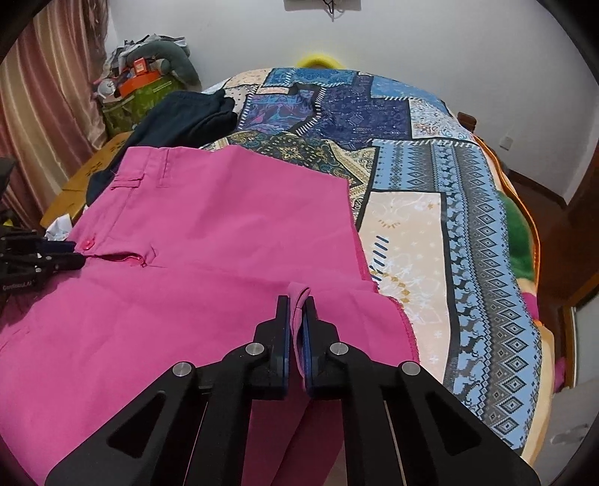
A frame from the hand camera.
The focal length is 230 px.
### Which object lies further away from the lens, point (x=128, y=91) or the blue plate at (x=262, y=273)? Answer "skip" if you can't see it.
skip

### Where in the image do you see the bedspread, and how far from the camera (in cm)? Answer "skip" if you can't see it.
(x=449, y=224), 20 centimetres

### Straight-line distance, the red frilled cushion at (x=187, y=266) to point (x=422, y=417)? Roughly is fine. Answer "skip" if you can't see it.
skip

